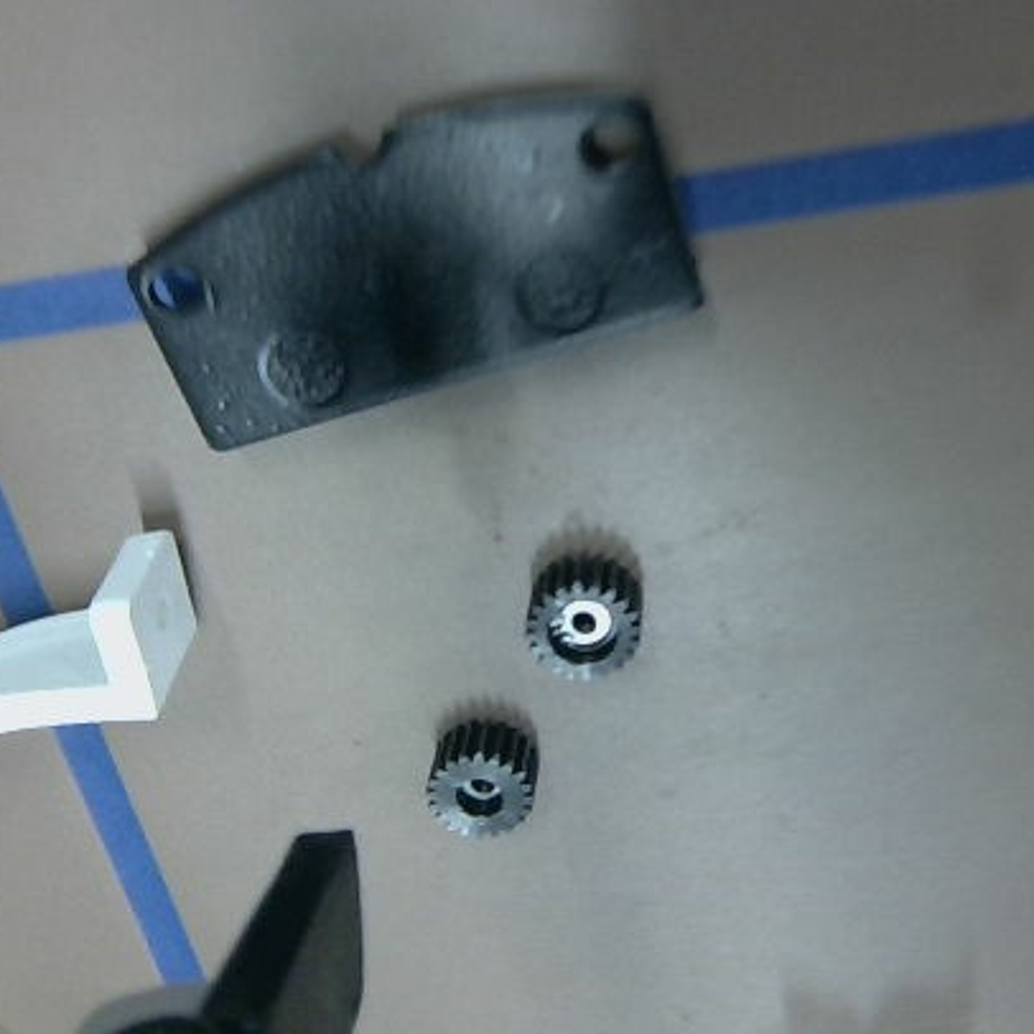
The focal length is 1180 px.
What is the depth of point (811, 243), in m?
0.196
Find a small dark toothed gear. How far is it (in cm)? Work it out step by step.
Pixel: (487, 765)
Edge pixels: (481, 722), (481, 836)
Apparent size = 836 - 722 = 114 px
Real size: about 2.3 cm
Distance from the camera = focal length * real size / apparent size = 1180 * 2.3 / 114 = 23.8 cm
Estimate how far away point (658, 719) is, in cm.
23.7
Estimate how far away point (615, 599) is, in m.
0.216
